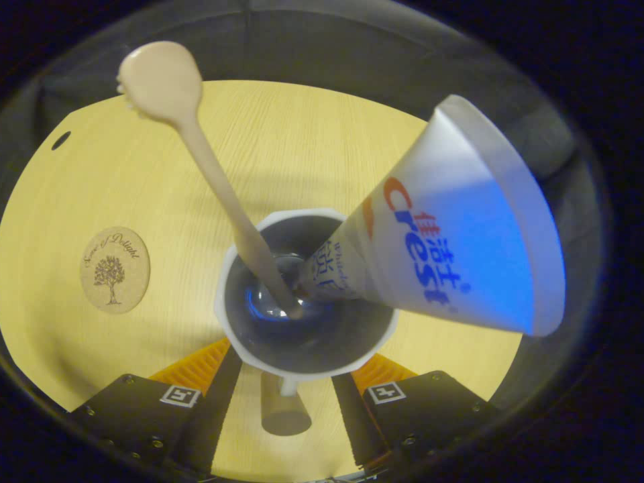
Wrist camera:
The distance from the camera to the point at (337, 346) is 4.0 inches.
The photo places the point at (270, 143) at a depth of 8.7 inches.
The point at (317, 363) sits 3.4 inches from the camera.
The photo places the point at (365, 113) at a depth of 11.4 inches.
